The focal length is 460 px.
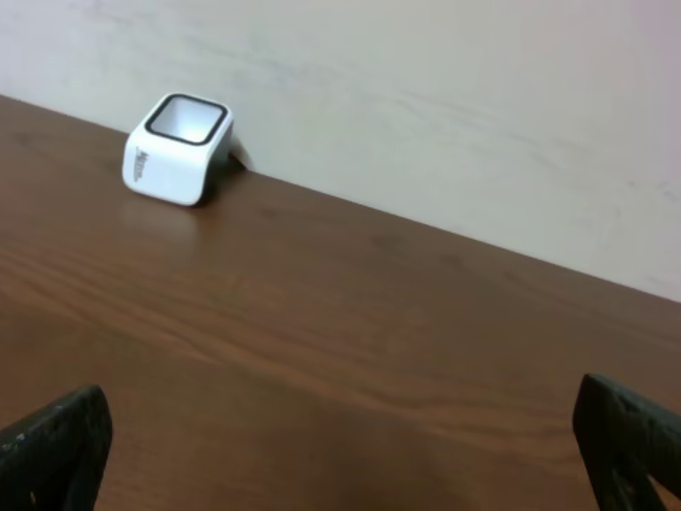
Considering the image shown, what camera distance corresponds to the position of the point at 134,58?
578 millimetres

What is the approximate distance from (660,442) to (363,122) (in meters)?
0.536

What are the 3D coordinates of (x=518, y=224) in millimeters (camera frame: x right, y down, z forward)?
(232, -40, 602)

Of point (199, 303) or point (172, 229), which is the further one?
point (172, 229)

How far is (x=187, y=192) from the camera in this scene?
0.486 meters

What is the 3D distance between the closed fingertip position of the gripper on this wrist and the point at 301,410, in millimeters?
224

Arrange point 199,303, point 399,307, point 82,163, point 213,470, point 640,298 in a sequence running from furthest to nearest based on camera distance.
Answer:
point 640,298
point 82,163
point 399,307
point 199,303
point 213,470

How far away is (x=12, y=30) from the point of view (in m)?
0.588

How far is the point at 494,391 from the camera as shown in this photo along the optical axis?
1.225ft

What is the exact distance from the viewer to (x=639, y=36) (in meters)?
0.485

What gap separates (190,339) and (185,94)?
1.256 ft

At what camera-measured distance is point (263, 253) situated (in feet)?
1.506

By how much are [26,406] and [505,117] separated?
53.1cm

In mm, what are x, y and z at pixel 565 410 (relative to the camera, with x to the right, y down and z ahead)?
(182, 126, 374)

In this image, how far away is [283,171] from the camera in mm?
618

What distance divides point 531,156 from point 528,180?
0.100ft

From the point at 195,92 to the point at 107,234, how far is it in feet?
0.841

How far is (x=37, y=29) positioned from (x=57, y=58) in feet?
0.130

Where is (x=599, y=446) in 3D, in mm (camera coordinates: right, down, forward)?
(49, 36, 88)

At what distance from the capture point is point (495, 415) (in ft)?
1.149

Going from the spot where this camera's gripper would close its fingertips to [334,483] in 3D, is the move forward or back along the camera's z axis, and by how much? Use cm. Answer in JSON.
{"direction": "forward", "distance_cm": 17.3}

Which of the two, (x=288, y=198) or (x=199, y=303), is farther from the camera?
(x=288, y=198)

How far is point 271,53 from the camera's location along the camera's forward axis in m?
0.549

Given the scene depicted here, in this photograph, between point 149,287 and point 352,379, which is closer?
point 352,379

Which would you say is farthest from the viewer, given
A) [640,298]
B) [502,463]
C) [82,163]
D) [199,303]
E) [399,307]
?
[640,298]

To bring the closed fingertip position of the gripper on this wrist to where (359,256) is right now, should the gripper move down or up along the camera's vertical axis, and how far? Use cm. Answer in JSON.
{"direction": "up", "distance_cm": 3.4}

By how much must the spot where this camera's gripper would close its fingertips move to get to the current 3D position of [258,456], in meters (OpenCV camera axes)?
(-0.047, 0.084, 0.175)
